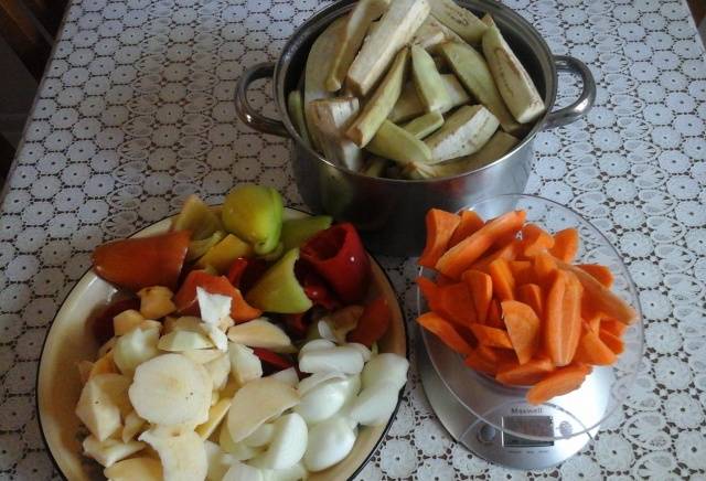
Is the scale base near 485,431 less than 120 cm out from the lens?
yes
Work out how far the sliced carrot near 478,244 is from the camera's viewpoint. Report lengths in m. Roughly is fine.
0.78 m
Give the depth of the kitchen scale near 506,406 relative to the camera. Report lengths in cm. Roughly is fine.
78 cm
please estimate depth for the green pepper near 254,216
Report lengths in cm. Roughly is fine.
83 cm
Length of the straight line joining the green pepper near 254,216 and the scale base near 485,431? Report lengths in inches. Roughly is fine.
11 in
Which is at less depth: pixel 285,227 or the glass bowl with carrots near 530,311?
the glass bowl with carrots near 530,311
